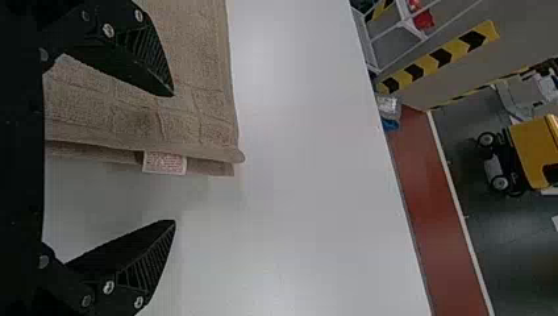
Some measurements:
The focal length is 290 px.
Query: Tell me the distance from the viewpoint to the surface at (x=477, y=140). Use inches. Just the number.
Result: 139.9
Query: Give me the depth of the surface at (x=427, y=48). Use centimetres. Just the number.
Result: 191.0
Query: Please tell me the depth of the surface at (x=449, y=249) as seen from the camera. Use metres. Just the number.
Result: 2.166
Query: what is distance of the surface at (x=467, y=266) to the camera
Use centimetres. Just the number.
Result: 228.3
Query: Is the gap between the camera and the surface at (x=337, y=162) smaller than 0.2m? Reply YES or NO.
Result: NO
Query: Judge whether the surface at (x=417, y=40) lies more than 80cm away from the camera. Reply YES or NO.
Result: YES
